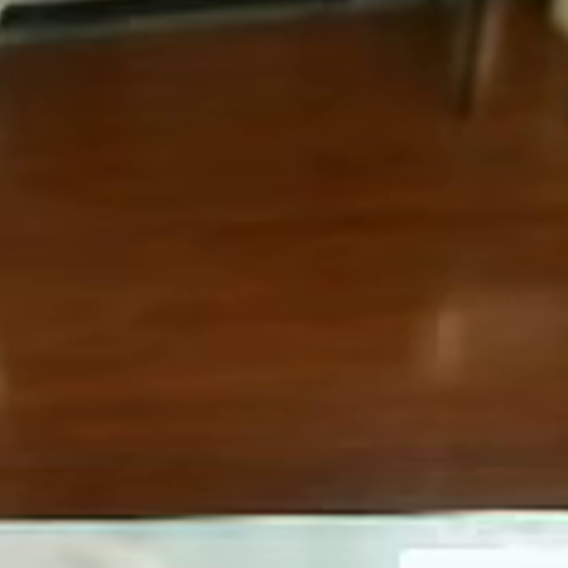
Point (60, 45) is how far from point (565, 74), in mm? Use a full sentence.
As the crow flies, point (565, 74) to point (60, 45) is 570 millimeters.

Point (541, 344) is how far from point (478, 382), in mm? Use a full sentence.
As the crow flies, point (478, 382) to point (541, 344) is 70 millimeters.

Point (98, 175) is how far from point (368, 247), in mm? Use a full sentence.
As the crow flies, point (368, 247) to point (98, 175) is 299 millimeters.

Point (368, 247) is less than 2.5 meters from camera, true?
yes

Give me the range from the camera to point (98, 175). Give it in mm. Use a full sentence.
Point (98, 175) appears at a camera distance of 1161 millimeters.

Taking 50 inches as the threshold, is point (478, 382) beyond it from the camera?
no

